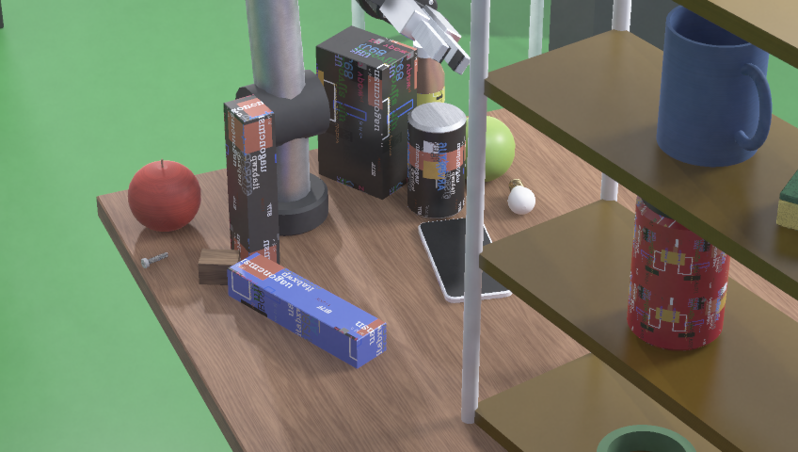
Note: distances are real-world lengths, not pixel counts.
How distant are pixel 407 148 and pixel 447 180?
2.30 inches

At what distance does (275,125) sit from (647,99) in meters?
0.568

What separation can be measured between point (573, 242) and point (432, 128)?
0.385 metres

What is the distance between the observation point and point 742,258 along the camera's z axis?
1541 millimetres

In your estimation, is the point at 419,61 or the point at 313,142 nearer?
the point at 419,61

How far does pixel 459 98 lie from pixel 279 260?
1945 mm

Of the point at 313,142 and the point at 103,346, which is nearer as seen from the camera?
the point at 103,346

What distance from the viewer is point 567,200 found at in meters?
2.322

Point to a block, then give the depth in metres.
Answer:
[216,266], 2.159 metres

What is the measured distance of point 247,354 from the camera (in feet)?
6.778

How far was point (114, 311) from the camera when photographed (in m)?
3.464

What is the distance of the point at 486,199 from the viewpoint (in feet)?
7.623

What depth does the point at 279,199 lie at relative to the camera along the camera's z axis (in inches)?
88.57

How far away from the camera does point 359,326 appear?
2046 mm

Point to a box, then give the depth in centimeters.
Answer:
(307, 310), 207.0 centimeters

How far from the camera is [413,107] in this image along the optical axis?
2307 millimetres

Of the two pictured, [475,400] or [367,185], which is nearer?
[475,400]

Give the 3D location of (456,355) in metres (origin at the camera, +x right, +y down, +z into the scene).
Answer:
(0.060, 0.134, 2.066)

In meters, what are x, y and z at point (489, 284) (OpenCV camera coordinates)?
(0.099, 0.064, 2.160)
